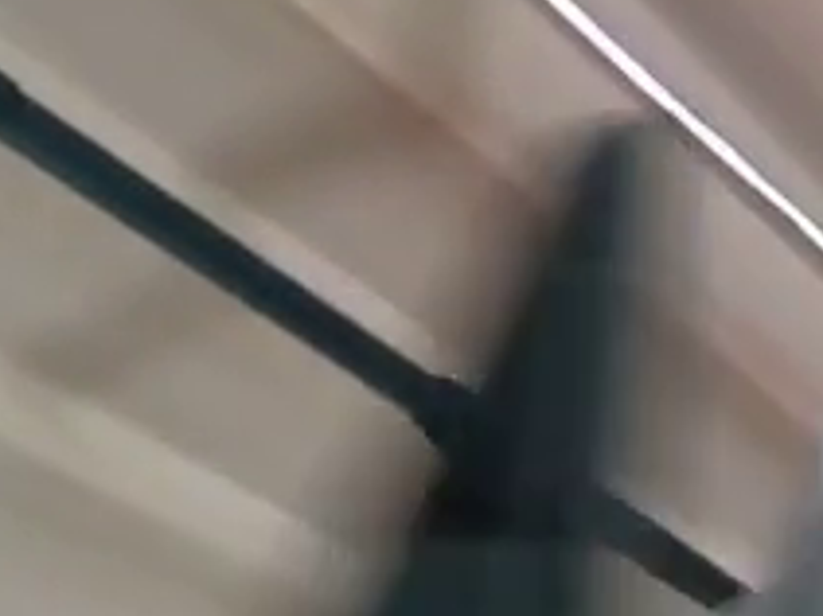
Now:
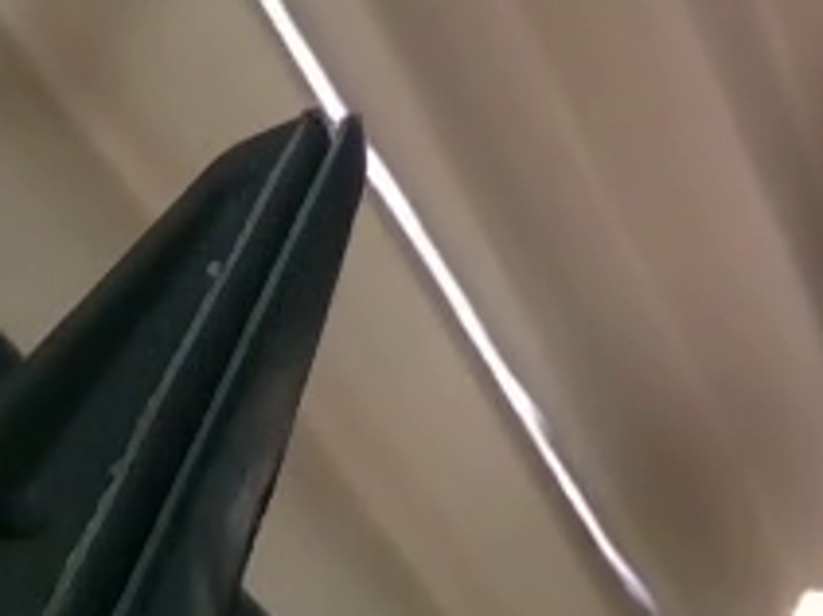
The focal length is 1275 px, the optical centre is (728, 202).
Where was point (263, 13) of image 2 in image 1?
[567, 22]
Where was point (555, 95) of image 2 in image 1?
out of view
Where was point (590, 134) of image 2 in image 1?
out of view
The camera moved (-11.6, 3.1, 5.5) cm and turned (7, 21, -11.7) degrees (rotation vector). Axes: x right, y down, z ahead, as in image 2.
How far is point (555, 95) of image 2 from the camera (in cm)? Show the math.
Same point in image 1: out of view, so can't triangulate
Estimated depth ≈ 77.3 cm
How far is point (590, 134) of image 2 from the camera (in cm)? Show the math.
Same point in image 1: out of view, so can't triangulate
Estimated depth ≈ 79.5 cm
